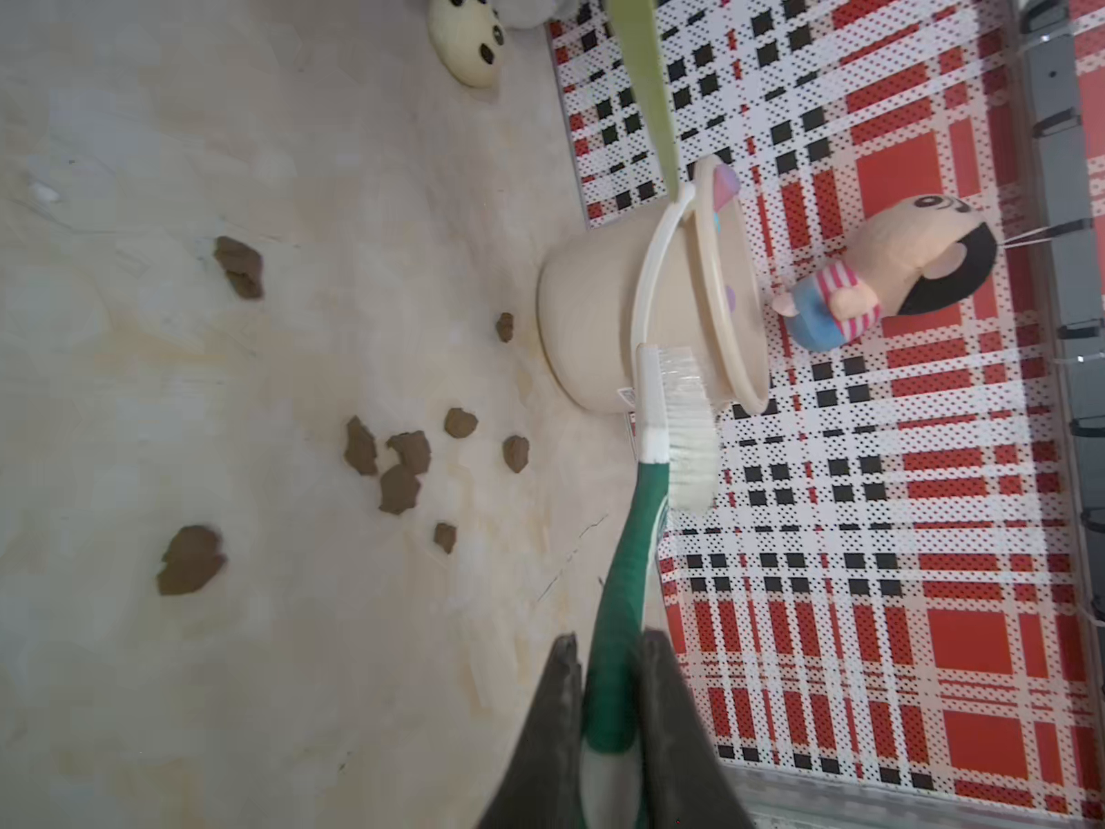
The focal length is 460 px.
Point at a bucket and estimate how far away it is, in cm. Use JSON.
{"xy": [706, 300], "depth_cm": 33.9}
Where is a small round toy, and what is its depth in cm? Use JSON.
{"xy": [466, 32], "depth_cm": 36.4}
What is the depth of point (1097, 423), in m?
0.410
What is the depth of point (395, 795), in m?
0.254
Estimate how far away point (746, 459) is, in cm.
60.9
